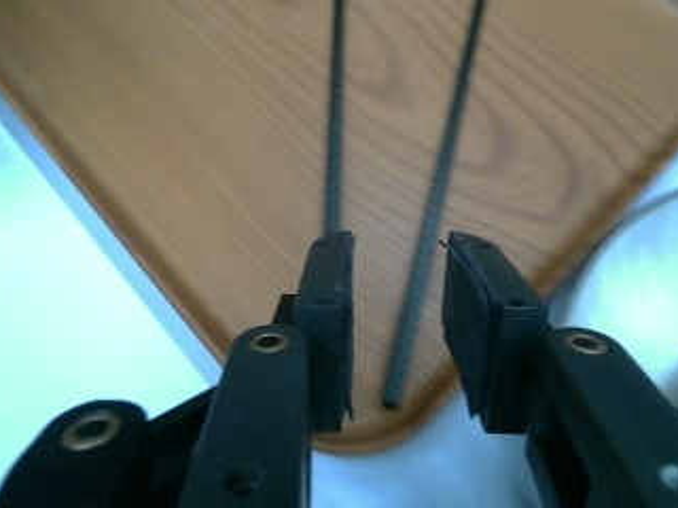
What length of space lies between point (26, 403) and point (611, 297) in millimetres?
184

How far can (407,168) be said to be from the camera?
6.93 inches

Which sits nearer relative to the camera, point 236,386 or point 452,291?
point 236,386

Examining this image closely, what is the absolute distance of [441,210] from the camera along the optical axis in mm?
168

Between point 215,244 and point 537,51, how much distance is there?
0.528ft

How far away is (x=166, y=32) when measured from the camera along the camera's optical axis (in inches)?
8.06

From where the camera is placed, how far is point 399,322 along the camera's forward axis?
153 mm

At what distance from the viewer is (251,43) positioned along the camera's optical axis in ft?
0.66

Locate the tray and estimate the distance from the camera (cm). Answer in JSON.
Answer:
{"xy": [174, 159], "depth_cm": 17.9}

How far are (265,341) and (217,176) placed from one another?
11.6 cm

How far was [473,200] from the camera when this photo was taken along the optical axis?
171mm

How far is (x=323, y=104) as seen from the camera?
0.19 meters

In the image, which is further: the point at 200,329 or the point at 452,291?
the point at 200,329

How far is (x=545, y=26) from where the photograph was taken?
206mm

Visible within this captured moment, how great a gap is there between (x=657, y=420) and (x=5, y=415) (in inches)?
6.76

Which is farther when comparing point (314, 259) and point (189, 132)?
point (189, 132)

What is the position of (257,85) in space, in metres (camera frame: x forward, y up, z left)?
(0.193, 0.070, 0.034)

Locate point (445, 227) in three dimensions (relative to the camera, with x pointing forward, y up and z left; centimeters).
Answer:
(16.6, 1.0, -3.9)
